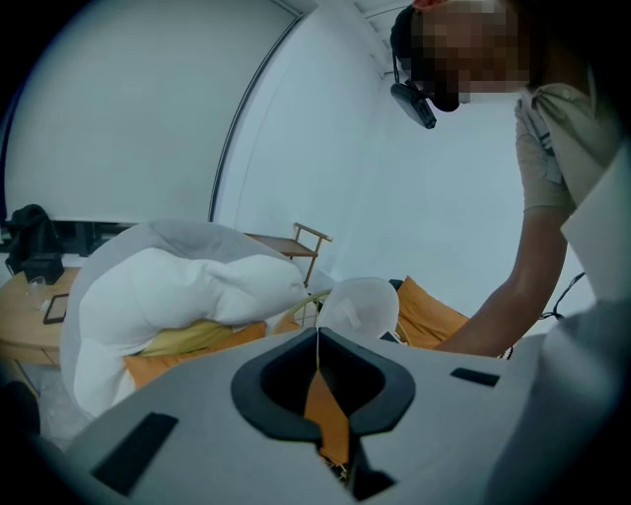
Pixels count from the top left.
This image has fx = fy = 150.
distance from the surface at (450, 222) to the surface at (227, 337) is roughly one hundred thirty-nine centimetres
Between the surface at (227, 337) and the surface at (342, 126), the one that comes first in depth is the surface at (227, 337).
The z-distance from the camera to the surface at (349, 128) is one hundred three centimetres.
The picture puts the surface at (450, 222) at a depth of eighty-three centimetres.
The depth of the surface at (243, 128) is sixty-two centimetres.
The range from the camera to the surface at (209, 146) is sixty-seven centimetres.
